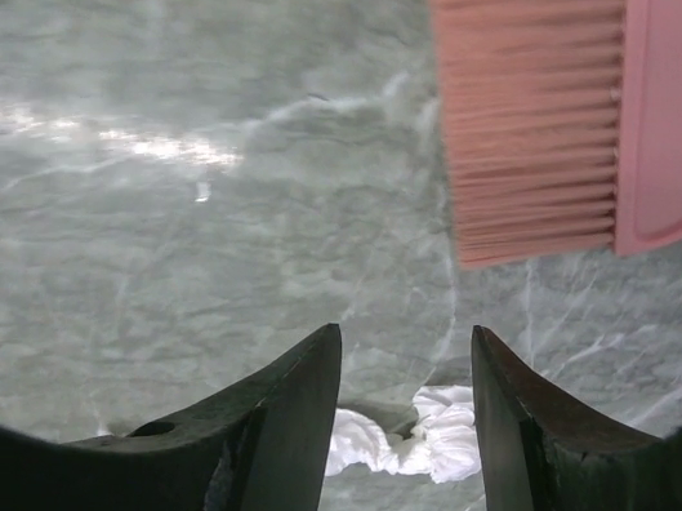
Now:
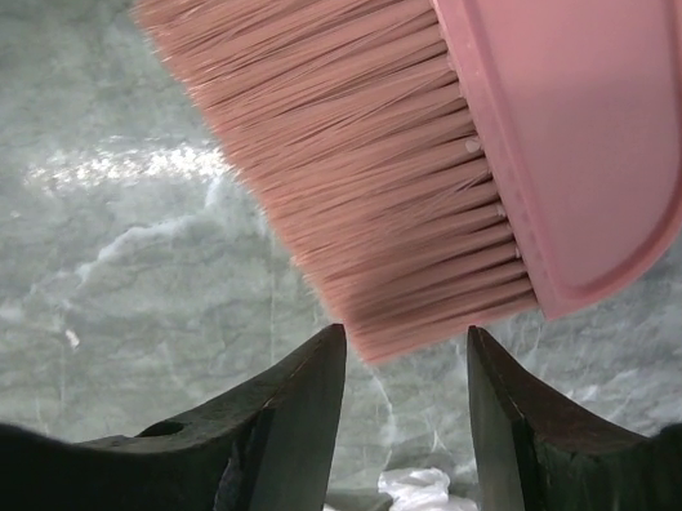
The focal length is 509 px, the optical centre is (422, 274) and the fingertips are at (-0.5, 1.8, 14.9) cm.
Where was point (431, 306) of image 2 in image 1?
[532, 223]
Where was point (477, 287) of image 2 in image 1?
[572, 214]
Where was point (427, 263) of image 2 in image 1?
[543, 183]
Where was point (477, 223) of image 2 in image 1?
[593, 158]
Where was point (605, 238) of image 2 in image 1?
[677, 194]
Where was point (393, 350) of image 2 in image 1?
[486, 257]
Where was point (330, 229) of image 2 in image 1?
[486, 133]
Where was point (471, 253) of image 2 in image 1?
[579, 184]
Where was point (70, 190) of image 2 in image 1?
[278, 50]
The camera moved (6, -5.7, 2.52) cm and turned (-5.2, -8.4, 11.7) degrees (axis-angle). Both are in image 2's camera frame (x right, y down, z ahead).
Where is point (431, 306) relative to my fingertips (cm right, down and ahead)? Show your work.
Match in image 1: (532, 223)
Lens distortion: small
With the camera's turn undone = (532, 223) rotated by (5.2, 8.4, -11.7) degrees = (597, 142)
Parallax in x = 597 - 431 = 166 px
Pixels from centre = 597 - 422 = 175 px
Depth = (focal length · move right - pixels from centre · move ahead) / parallax = (509 · 6 - 175 · 2.52) / 166 = (3054 - 441) / 166 = 2613 / 166 = 15.7 cm
Right of the camera = (x - centre x) · depth / focal length = (431 - 422) · 15.7 / 509 = 0.3 cm
Down from the camera = (y - centre y) · depth / focal length = (306 - 274) · 15.7 / 509 = 1.0 cm
From the fingertips = (right, down, depth) - fingertips = (0.3, 1.0, 15.7) - (-0.5, 1.8, 14.9) = (0.8, -0.8, 0.8) cm
Would closing now pinch that exact spot? maybe
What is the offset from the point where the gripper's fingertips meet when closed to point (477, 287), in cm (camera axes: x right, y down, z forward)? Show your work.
Match in image 1: (572, 214)
Lens distortion: small
With the camera's turn undone = (572, 214) rotated by (5.2, 8.4, -11.7) degrees = (639, 123)
Parallax in y = 123 - 287 = -164 px
Pixels from centre = 123 - 274 = -151 px
Depth = (focal length · move down - pixels from centre · move ahead) / parallax = (509 · (-5.7) - (-151) · 2.52) / (-164) = (-2901.3 - (-380.52)) / (-164) = -2520.78 / (-164) = 15.4 cm
Right of the camera = (x - centre x) · depth / focal length = (477 - 422) · 15.4 / 509 = 1.7 cm
Down from the camera = (y - centre y) · depth / focal length = (287 - 274) · 15.4 / 509 = 0.4 cm
From the fingertips = (right, down, depth) - fingertips = (1.7, 0.4, 15.4) - (-0.5, 1.8, 14.9) = (2.2, -1.4, 0.5) cm
Would closing now pinch that exact spot? maybe
